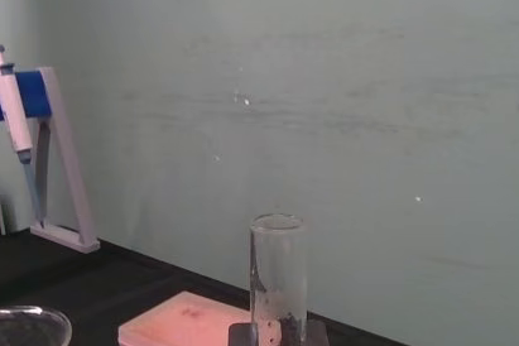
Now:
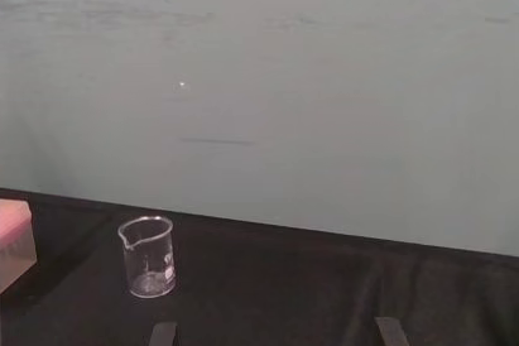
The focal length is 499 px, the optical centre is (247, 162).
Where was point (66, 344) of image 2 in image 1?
out of view
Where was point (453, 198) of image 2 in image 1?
out of view
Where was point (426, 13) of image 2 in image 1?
out of view
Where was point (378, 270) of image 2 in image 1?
out of view
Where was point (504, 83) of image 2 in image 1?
out of view
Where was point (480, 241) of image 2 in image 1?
out of view
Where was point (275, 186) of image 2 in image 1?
out of view
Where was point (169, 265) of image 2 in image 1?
out of view
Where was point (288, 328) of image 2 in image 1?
out of view
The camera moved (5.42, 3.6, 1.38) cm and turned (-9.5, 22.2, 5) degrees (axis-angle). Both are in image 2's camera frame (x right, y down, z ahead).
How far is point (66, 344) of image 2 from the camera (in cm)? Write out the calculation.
Same point in image 1: out of view, so can't triangulate
Estimated depth ≈ 32.6 cm
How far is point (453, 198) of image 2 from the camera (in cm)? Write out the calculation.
Same point in image 1: out of view, so can't triangulate
Estimated depth ≈ 68.7 cm
